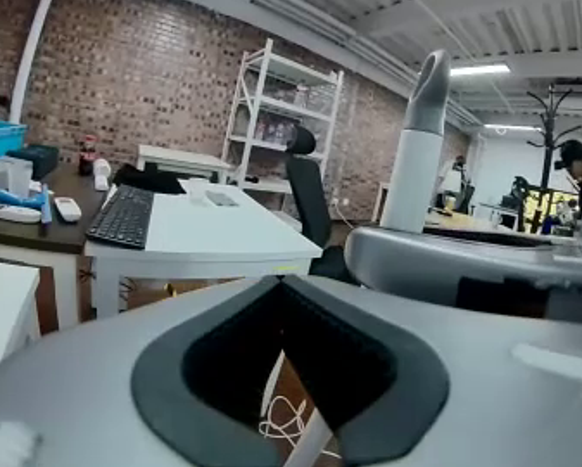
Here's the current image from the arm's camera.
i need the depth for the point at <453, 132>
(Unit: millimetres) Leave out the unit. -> 5125
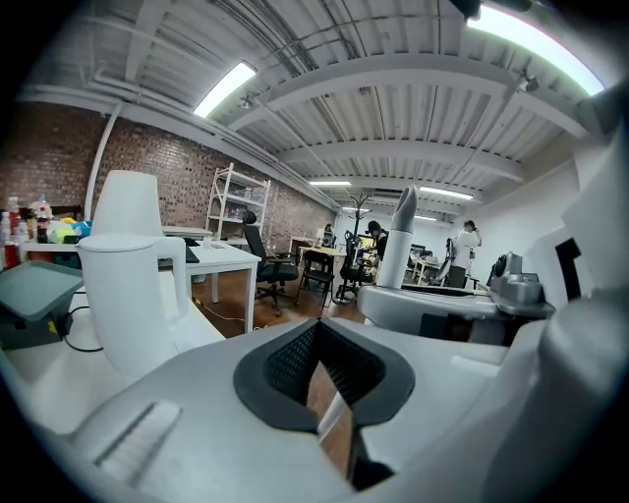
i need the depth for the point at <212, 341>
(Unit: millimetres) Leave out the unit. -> 262
